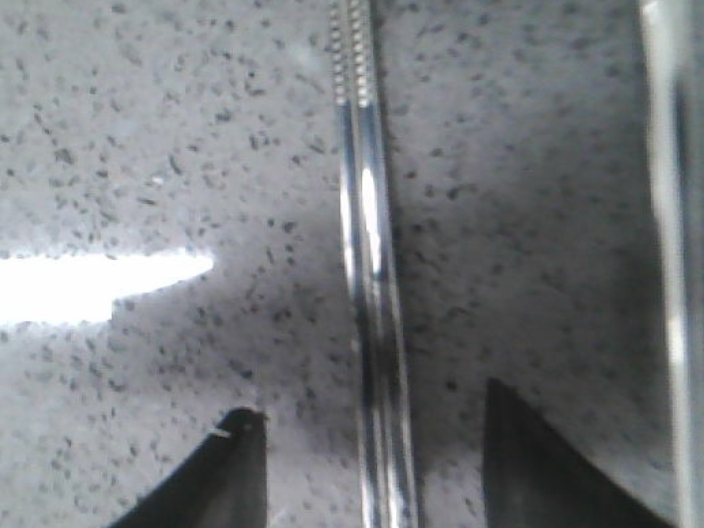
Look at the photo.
Query: Depth reading at pixel (x=633, y=527)? In inches, please. Answer in a sentence.
Result: It's about 2.9 inches away.
Query: I want the one farther from the camera, pixel (x=203, y=520) or pixel (x=180, y=370). Answer in a sentence.
Result: Pixel (x=180, y=370) is deeper.
Query: Camera distance of pixel (x=279, y=94)? In inches, please. Answer in a sentence.
Result: That's 5.2 inches.
